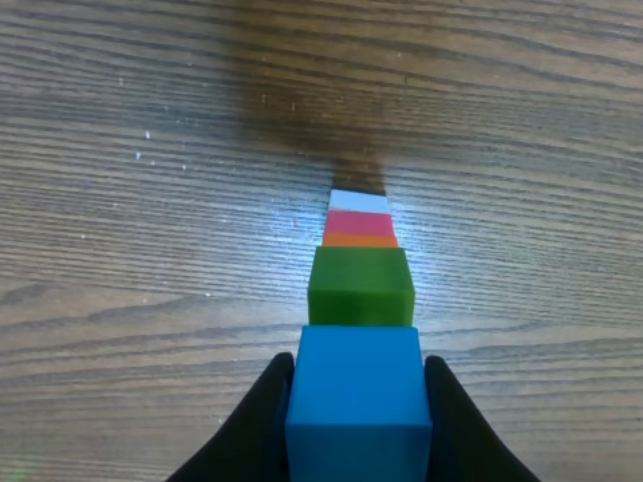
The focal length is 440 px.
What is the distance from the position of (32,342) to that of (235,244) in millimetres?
127

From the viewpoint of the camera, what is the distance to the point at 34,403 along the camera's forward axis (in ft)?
0.855

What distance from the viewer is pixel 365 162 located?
19.6 cm

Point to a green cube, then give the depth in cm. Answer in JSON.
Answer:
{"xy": [358, 291], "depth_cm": 11.3}

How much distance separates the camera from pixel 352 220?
0.169m

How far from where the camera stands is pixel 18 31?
7.39 inches

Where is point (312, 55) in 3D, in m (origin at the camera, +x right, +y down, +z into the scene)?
(-0.003, -0.076, 0.182)

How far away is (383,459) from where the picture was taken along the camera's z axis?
0.079 metres

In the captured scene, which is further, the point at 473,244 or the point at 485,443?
the point at 473,244

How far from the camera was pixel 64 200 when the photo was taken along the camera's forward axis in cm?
21.3

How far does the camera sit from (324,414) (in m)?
0.079

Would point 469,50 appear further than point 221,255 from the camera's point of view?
No

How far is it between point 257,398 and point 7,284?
0.210 m

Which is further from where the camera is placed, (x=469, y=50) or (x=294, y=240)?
(x=294, y=240)

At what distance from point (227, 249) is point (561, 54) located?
171mm

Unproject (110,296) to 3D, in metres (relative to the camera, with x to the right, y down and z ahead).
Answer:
(-0.106, 0.028, 0.230)

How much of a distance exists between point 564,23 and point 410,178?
87 mm

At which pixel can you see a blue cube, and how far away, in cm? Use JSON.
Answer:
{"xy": [358, 379], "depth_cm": 8.5}

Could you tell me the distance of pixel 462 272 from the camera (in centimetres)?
21.2
